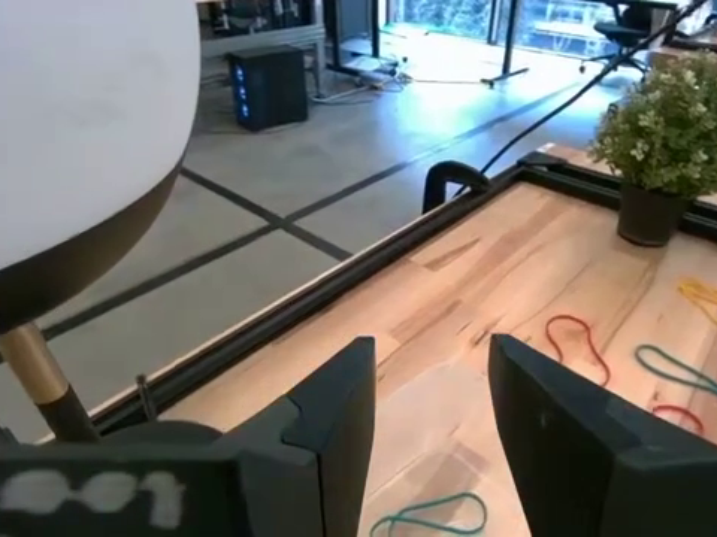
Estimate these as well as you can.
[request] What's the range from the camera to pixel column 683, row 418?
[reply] Approx. 37.6 cm.
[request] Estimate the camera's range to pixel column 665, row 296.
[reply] Approx. 51.2 cm.
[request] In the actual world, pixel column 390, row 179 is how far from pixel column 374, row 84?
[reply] Approx. 216.1 cm.
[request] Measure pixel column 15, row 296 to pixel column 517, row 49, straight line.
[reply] Approx. 563.1 cm.
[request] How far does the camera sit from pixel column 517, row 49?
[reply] Approx. 496.3 cm.
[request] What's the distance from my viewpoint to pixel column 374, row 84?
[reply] Approx. 467.9 cm.
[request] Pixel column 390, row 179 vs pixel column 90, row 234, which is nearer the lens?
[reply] Pixel column 90, row 234.
